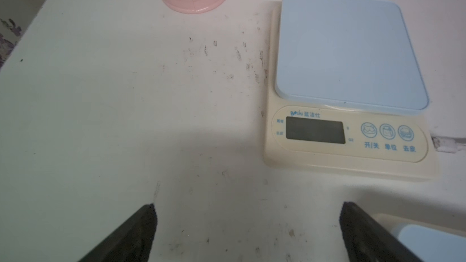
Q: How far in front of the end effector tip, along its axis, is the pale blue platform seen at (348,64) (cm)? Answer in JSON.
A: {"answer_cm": 10.4}
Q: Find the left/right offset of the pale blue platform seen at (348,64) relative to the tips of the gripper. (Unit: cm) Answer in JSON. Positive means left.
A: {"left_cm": -8.7}
